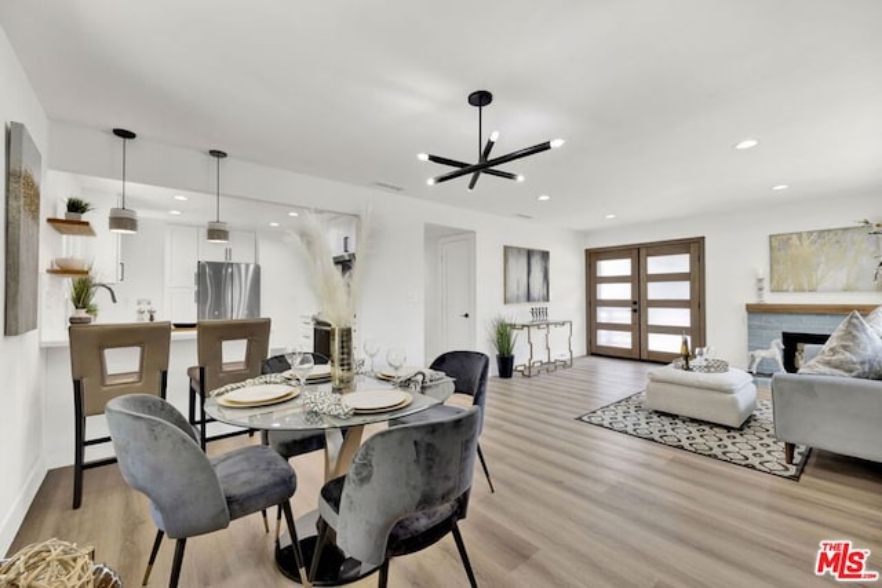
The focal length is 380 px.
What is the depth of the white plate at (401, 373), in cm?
209.8
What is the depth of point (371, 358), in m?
2.176
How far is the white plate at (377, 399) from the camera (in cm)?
160.6
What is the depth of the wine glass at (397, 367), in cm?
205.9
